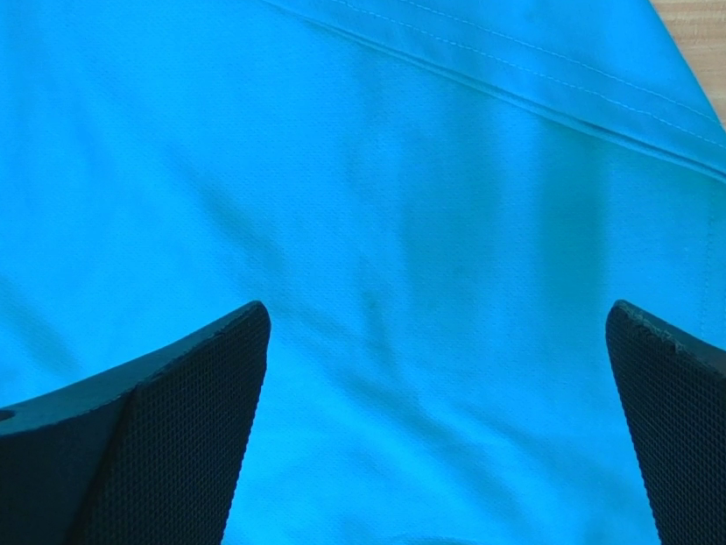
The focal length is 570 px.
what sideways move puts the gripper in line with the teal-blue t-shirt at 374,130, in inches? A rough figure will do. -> left 1 inch
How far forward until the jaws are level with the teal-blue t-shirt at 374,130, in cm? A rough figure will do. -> 9 centimeters
